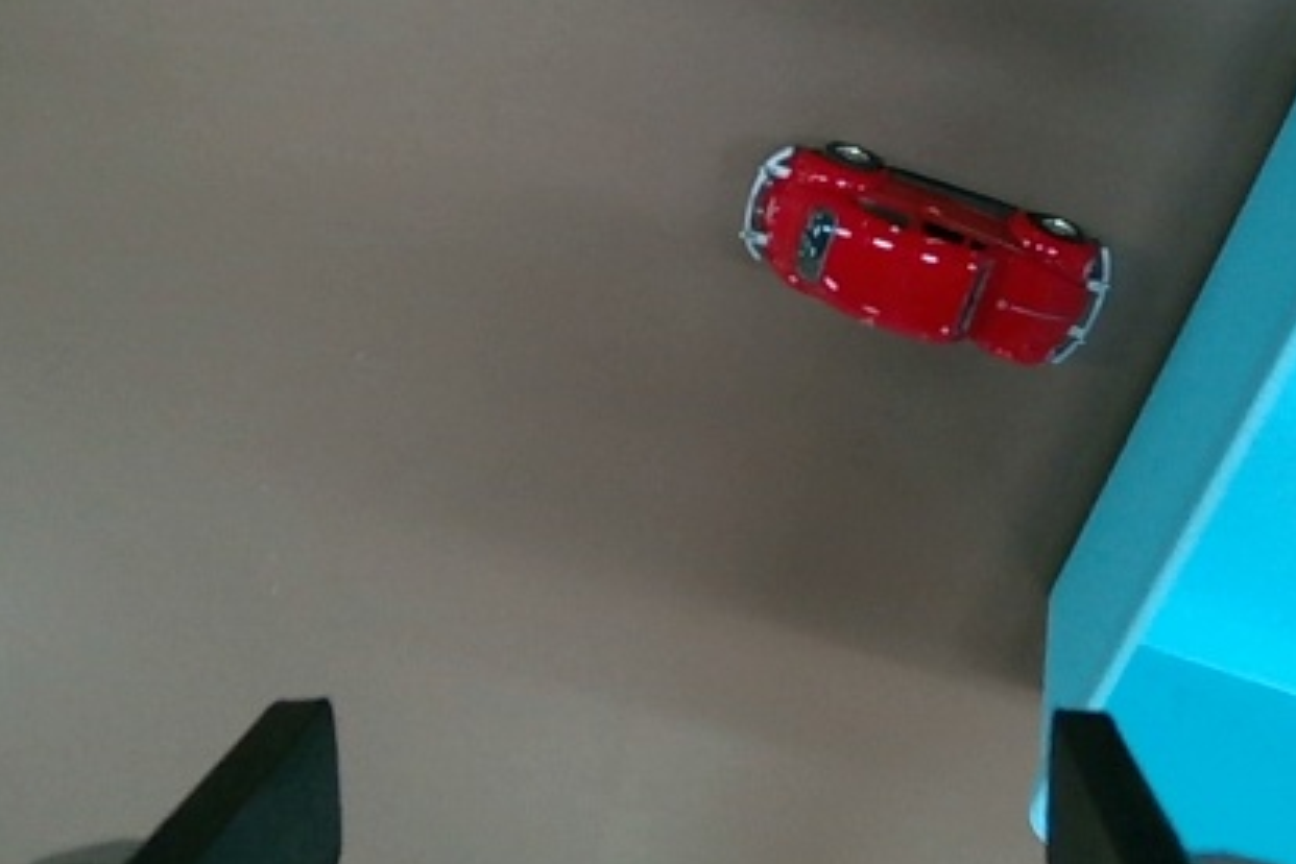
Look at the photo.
> What does the toy seen at (x=912, y=255) measure lengthwise?
around 11.6cm
> Find the true width of the toy seen at (x=912, y=255).
around 5.0cm
> Depth of the toy seen at (x=912, y=255) from the viewer?
around 36.2cm
